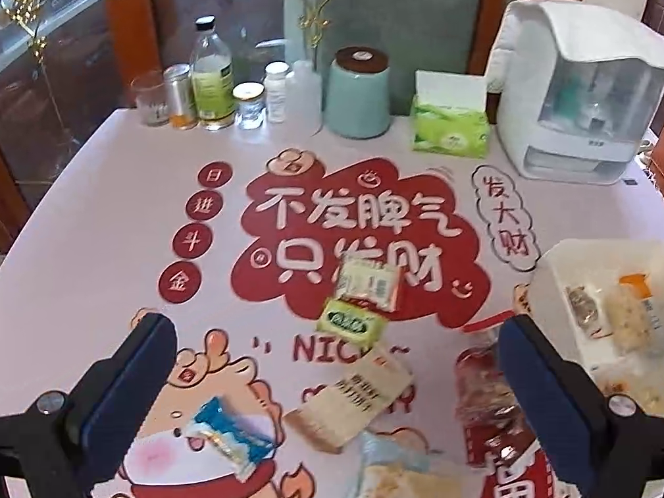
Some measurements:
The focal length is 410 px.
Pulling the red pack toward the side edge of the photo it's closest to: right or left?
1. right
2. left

1

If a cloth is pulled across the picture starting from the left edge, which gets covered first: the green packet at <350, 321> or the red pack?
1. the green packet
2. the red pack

1

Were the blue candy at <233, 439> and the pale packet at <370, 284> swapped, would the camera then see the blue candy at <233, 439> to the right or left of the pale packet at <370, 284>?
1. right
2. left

1

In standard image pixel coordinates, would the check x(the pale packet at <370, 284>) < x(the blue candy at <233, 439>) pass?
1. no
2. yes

1

